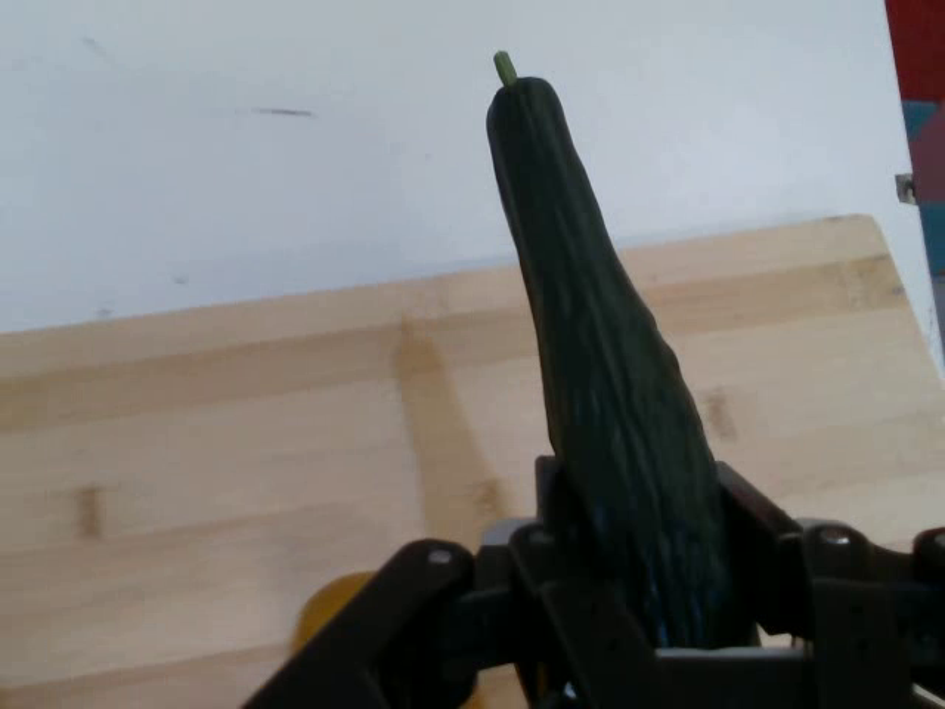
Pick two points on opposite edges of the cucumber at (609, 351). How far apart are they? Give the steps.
Physical span ≈ 2.5 cm
Opposite edges: (542, 377), (659, 333)
Span in the image = √((659 − 542)² + (377 − 333)²) = 125 px
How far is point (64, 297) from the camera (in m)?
0.39
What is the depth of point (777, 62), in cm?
45.8
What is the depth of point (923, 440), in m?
0.36
